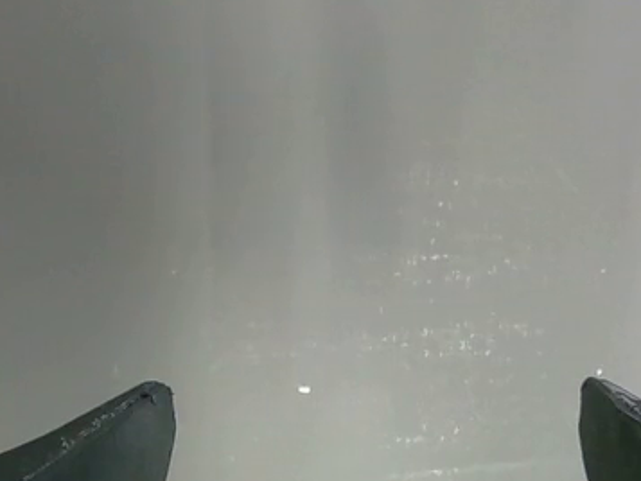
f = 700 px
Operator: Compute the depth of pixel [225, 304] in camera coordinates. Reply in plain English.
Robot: Along the camera's viewing axis, pixel [225, 304] is 9.9 in out.
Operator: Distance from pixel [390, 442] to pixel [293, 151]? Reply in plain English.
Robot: The straight-line distance between pixel [293, 151] and pixel [390, 442] is 4.8 in.
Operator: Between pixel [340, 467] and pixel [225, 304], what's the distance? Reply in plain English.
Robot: The vector from pixel [340, 467] to pixel [225, 304] has a length of 3.2 in.
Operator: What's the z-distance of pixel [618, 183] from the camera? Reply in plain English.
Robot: Pixel [618, 183] has a depth from the camera of 10.9 in.
